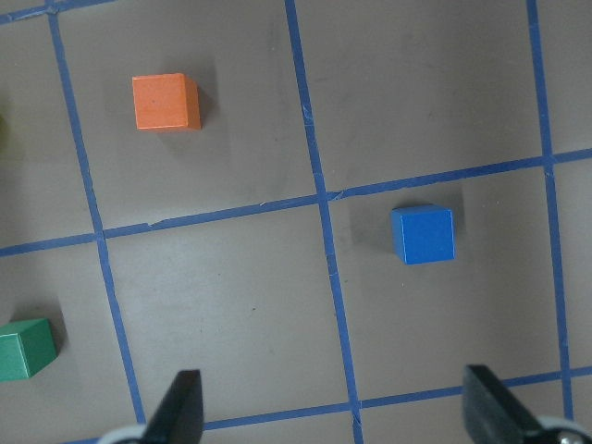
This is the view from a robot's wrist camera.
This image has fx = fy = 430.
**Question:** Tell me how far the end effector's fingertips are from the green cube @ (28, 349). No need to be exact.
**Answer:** 413 mm.

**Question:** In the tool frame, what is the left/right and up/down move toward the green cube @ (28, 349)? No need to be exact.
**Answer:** 292 mm to the left, 105 mm down.

